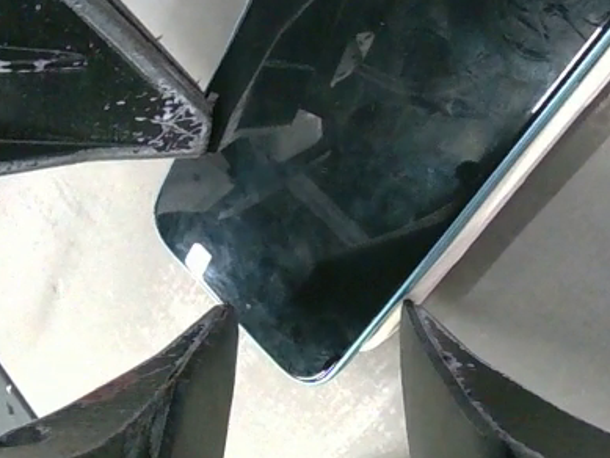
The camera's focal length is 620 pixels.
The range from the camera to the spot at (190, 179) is 16.5 centimetres.
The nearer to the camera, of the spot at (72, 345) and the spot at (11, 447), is the spot at (11, 447).
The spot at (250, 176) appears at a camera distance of 15.4 centimetres.
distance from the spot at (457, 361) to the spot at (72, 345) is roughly 19.8 centimetres
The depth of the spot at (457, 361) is 10.5 centimetres.
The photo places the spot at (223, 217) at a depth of 16.1 centimetres.
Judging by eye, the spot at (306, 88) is 13.9 centimetres from the camera.
